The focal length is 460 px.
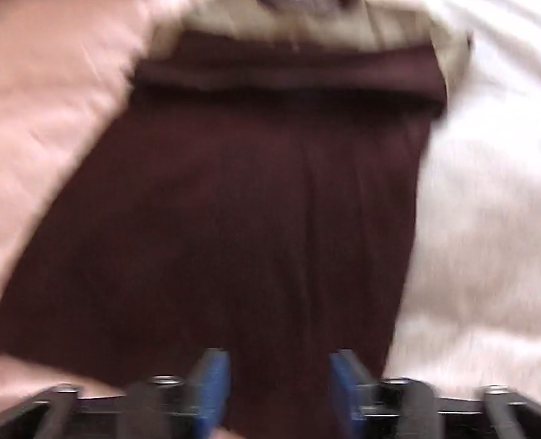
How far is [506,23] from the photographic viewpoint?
0.526 metres

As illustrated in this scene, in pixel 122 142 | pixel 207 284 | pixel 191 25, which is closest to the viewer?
pixel 207 284

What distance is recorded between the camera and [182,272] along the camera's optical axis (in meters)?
0.377

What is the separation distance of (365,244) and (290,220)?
6.8cm

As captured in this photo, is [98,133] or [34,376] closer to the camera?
[34,376]

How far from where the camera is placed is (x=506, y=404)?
0.079 metres

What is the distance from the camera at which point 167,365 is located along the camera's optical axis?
13.17 inches

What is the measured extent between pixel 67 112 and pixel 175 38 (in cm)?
18.0

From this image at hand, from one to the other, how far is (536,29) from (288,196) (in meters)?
0.436

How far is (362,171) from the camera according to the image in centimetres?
40.3

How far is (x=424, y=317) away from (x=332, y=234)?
100mm

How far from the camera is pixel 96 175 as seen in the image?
0.467 meters

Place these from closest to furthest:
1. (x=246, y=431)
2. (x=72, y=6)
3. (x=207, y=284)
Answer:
1. (x=246, y=431)
2. (x=207, y=284)
3. (x=72, y=6)

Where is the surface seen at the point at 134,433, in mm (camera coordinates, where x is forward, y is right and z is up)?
(72, -24, -37)

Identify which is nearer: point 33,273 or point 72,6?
point 33,273

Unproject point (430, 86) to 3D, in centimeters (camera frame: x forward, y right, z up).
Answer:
(44.4, 16.4, 13.9)

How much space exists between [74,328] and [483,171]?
388mm

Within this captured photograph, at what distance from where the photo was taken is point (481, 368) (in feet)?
0.964

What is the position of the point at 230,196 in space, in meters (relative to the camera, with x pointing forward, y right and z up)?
(0.414, -0.036, 0.021)

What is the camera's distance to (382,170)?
398 mm

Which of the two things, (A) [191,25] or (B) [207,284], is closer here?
(B) [207,284]

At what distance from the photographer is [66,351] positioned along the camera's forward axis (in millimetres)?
351

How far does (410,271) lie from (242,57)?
0.339 metres
